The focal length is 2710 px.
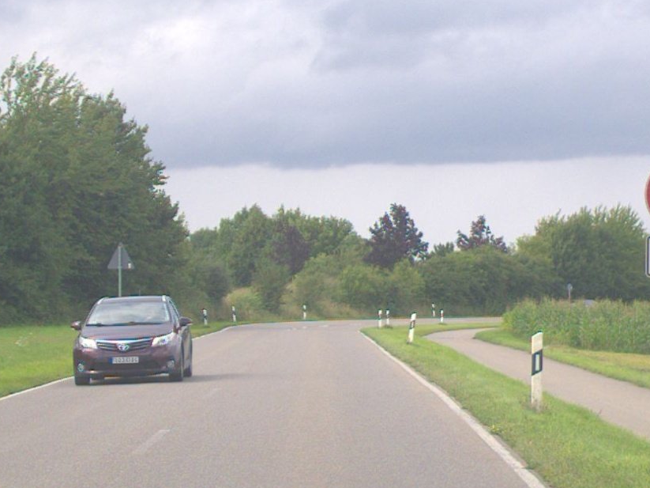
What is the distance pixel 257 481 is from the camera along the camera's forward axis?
20.0 metres

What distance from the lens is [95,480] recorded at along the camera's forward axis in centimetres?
2045

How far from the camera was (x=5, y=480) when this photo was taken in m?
20.7

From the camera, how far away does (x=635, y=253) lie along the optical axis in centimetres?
2096

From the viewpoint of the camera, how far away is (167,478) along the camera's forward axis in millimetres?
20256

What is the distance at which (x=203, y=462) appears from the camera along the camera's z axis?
22.3 metres
